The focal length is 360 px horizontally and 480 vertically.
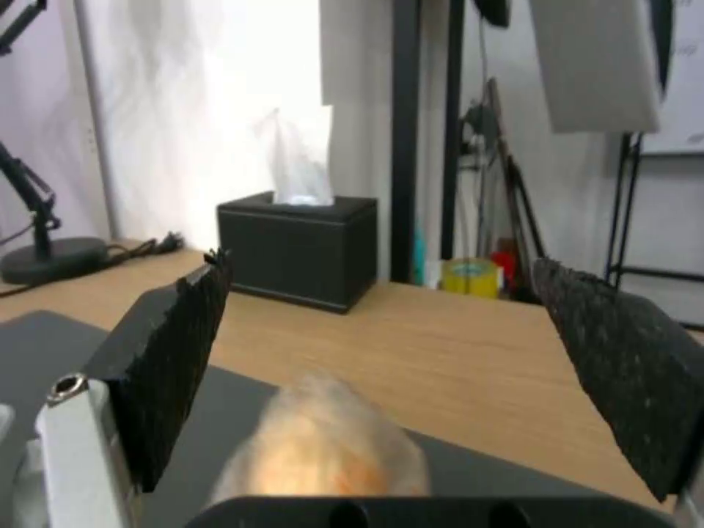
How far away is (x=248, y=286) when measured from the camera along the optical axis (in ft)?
1.640

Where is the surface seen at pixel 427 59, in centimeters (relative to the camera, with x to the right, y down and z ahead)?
(19.3, -39.8, 93.3)

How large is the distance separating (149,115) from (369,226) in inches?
19.65

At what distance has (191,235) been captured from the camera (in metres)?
0.704

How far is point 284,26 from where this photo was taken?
54.3cm

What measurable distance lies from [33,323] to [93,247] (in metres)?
0.198

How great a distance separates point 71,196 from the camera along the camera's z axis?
76.7 cm

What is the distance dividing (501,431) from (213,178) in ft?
1.884

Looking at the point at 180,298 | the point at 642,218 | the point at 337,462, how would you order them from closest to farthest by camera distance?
the point at 180,298, the point at 337,462, the point at 642,218

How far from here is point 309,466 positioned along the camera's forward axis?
0.557 ft

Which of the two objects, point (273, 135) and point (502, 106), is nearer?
point (273, 135)

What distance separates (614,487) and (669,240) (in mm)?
2583

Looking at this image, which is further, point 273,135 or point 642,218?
point 642,218

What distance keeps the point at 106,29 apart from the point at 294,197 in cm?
52.2

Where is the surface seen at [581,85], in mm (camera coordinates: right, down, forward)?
(860, -502, 1340)

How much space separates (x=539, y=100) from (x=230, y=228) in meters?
2.446

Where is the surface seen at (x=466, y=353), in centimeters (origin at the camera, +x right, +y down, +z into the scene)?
(11.4, 6.9, 36.5)

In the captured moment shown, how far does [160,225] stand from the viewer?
2.420 ft

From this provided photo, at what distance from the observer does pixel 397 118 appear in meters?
0.618

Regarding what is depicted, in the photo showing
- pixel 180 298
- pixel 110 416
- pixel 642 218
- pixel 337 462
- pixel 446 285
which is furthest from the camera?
pixel 642 218

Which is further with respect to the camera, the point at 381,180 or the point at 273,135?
the point at 381,180

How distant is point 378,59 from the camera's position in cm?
69.5

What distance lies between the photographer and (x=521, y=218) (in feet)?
8.142
